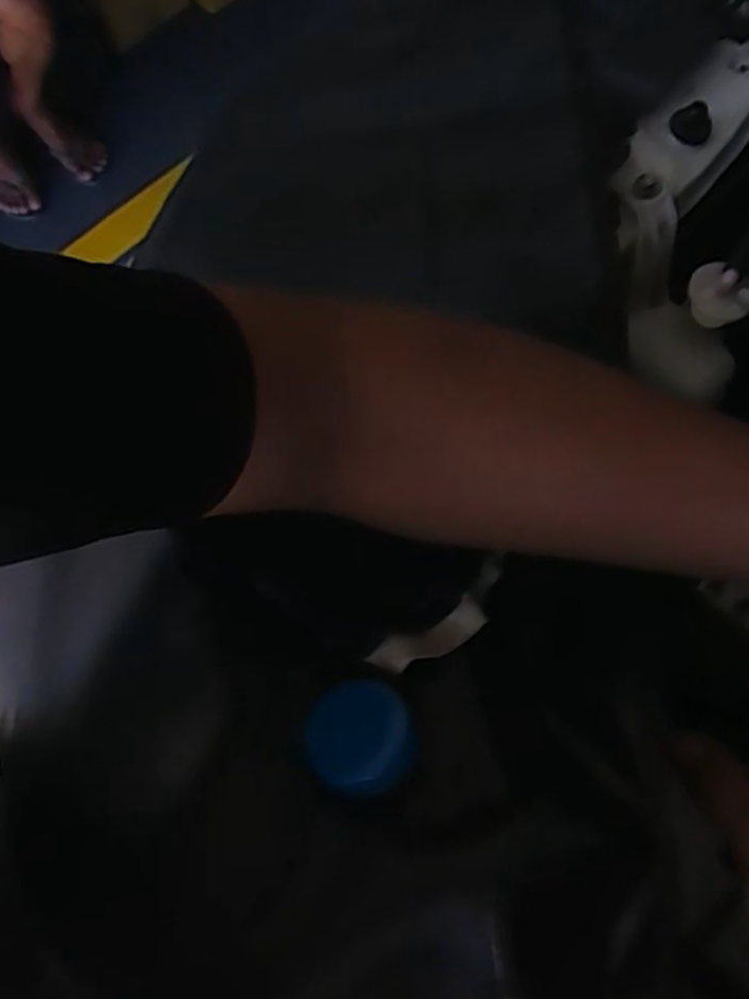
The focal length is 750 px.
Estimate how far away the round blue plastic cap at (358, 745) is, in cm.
28.3
